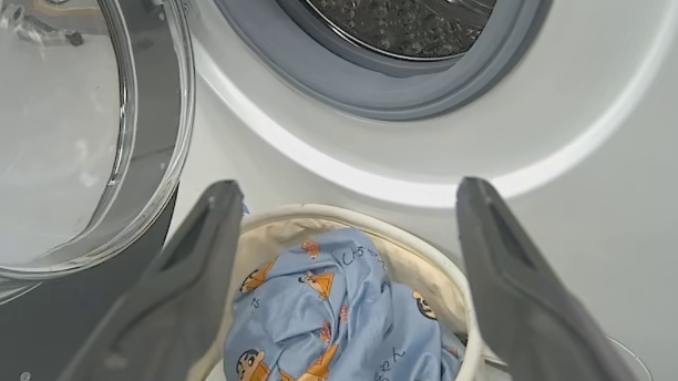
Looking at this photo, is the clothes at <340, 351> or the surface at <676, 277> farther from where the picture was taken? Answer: the clothes at <340, 351>
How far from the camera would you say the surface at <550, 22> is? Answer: 302 mm
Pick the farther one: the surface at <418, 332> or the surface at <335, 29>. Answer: the surface at <335, 29>
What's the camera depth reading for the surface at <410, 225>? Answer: 476 mm
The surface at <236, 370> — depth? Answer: 441 mm
